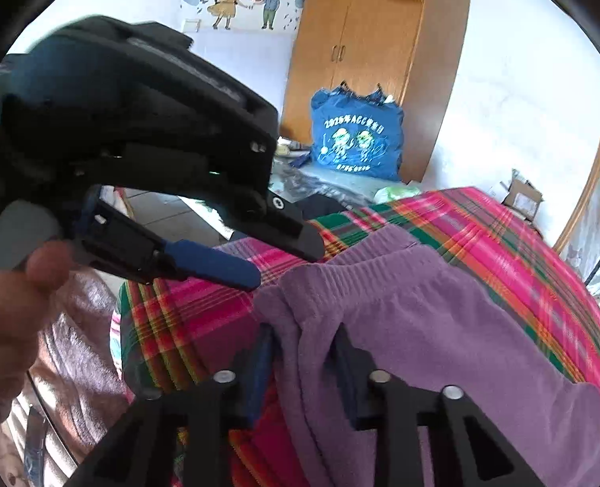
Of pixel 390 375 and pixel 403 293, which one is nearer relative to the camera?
pixel 390 375

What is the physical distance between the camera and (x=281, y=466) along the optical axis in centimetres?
7.6

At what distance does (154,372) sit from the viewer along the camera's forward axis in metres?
0.101

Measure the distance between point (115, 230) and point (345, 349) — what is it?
12.0 centimetres

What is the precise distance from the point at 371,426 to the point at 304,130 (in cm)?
151.4

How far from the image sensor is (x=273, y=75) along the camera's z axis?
4.204 feet

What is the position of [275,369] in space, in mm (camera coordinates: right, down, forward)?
(-12, 59, 104)

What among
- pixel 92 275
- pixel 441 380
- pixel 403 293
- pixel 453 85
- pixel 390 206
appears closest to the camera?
pixel 441 380

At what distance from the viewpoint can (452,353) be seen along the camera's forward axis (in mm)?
113

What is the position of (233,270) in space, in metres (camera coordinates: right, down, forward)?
(-0.038, 0.015, 0.136)

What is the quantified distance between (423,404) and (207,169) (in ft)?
0.345

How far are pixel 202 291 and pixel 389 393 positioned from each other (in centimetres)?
13.0

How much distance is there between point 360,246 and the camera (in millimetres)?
164

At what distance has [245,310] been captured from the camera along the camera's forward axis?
145 millimetres

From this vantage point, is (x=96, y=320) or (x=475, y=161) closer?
(x=96, y=320)

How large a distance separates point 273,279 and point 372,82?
1131 mm

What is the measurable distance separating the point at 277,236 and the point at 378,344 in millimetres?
75

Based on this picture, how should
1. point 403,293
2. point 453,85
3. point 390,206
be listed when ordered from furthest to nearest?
point 453,85 → point 390,206 → point 403,293

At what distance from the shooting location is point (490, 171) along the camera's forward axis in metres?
1.040

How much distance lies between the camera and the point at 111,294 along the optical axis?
0.429 metres

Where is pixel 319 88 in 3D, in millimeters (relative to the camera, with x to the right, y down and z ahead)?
(103, -866, 1162)

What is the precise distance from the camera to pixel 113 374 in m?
0.272

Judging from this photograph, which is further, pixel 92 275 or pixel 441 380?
pixel 92 275
